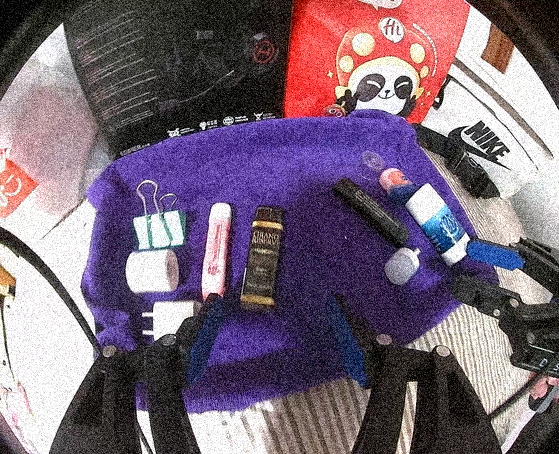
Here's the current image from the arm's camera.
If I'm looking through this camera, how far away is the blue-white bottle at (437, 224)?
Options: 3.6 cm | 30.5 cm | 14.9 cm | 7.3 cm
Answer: 14.9 cm
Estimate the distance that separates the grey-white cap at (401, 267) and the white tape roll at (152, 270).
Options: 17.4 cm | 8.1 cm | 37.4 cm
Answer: 17.4 cm
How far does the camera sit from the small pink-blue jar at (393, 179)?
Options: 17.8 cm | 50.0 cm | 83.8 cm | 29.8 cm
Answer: 17.8 cm
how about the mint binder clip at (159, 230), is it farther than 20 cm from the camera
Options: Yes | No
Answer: No
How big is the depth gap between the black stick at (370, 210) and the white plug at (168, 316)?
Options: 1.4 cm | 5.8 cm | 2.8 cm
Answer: 5.8 cm
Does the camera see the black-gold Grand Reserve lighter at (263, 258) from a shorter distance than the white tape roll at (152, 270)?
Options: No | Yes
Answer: No
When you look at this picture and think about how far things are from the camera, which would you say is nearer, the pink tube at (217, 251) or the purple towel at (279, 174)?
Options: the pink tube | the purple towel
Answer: the pink tube
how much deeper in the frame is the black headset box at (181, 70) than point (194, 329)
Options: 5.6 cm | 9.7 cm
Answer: 5.6 cm
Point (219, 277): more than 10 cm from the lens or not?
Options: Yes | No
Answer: Yes
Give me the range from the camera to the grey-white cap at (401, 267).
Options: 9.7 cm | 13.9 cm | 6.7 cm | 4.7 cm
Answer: 13.9 cm
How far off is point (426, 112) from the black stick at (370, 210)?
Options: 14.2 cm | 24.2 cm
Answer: 24.2 cm
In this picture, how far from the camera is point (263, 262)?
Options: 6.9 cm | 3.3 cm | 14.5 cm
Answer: 14.5 cm
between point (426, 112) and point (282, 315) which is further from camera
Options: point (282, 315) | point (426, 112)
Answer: point (426, 112)
